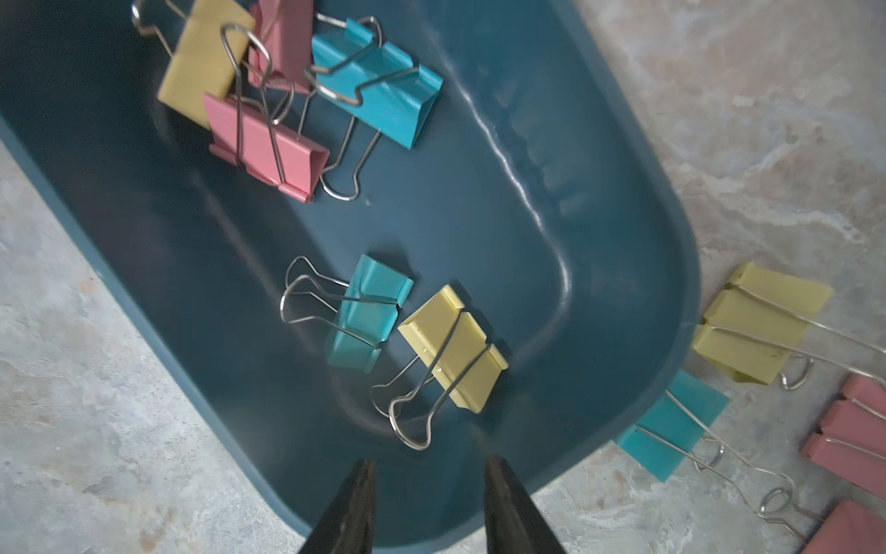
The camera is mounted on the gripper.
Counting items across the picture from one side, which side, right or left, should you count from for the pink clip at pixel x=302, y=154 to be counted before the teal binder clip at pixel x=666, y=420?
left

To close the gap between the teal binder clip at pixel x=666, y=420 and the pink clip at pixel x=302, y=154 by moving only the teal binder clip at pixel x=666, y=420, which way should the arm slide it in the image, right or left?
left

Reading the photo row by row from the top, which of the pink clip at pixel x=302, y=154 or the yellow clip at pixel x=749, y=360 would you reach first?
the pink clip

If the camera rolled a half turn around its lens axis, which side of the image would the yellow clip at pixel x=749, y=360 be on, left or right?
left

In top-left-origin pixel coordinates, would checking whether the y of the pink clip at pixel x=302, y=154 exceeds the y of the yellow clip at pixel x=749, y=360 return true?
no

